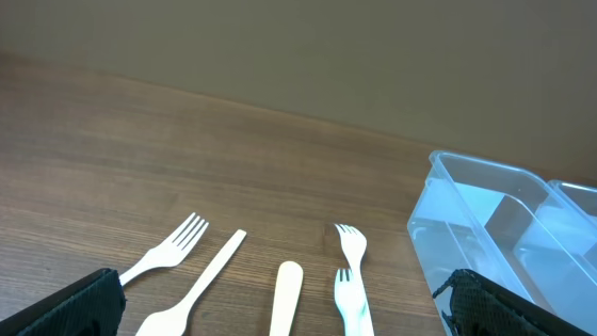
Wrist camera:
Input: depth of the point at <34, 77>
In m, please.
Output: It's roughly 0.498 meters from the lens.
Input: Tell me the distance from the viewpoint to the point at <593, 54>. In m, please.
Output: I'd estimate 0.562 meters.
Input: The point at <499, 121> and the point at <406, 37>: distance? In m, please.
Output: Just about 0.242 meters.
